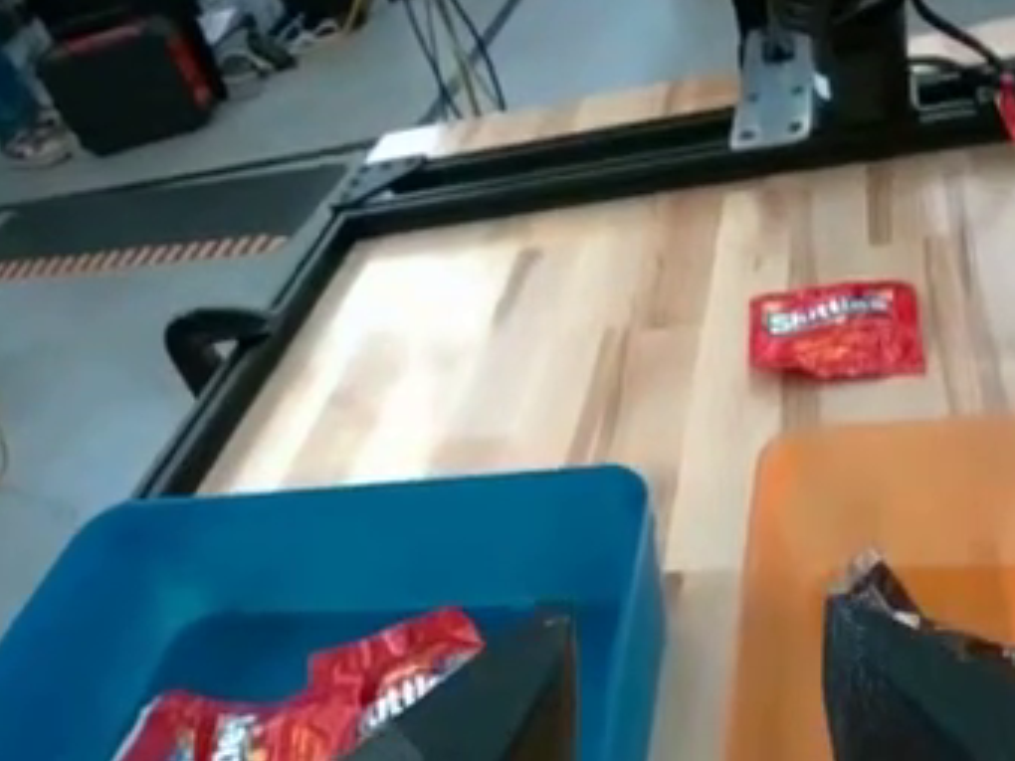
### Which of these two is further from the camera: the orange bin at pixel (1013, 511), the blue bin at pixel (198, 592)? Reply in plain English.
Of the orange bin at pixel (1013, 511) and the blue bin at pixel (198, 592), the more remote from the camera is the blue bin.

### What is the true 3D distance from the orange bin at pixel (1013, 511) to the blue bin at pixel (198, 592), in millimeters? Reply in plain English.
The 3D distance between the orange bin at pixel (1013, 511) and the blue bin at pixel (198, 592) comes to 351 mm.

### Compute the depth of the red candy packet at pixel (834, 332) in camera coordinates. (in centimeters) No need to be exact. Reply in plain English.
The distance from the camera to the red candy packet at pixel (834, 332) is 48 cm.

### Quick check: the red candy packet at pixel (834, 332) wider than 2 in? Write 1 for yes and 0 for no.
1

